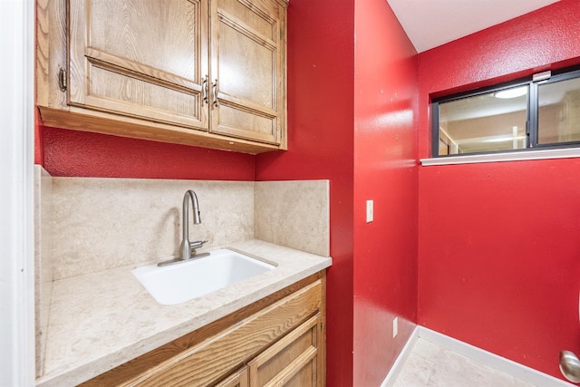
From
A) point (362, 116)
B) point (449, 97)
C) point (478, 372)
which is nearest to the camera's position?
point (362, 116)

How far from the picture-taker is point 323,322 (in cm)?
113

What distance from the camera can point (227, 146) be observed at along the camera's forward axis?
1.29 meters

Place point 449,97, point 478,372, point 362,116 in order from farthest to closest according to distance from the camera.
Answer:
1. point 449,97
2. point 478,372
3. point 362,116

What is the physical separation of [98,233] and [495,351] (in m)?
2.43

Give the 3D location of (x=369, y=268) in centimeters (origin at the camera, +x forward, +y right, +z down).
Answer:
(119, 41, 39)

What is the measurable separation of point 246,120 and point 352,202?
0.66m

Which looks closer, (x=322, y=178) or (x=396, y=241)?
(x=322, y=178)

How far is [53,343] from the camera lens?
0.50 m

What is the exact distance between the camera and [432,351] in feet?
5.49

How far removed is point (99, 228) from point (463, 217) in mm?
2185

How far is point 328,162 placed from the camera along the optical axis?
1.16 metres

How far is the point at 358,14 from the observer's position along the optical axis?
1075 mm

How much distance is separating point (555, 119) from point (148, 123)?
7.57 feet

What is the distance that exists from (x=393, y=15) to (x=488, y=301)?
1.99 m

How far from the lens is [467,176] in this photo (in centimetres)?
164

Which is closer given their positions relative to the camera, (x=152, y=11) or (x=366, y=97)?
(x=152, y=11)

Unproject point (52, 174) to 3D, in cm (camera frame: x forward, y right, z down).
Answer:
(88, -91, -7)

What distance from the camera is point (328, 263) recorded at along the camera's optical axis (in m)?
1.12

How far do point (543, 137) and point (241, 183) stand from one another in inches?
77.4

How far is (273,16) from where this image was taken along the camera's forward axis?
1.25 metres

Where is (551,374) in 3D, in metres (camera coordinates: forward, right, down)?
(1.36, 1.56, 1.08)

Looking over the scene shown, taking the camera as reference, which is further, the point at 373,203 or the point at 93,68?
the point at 373,203
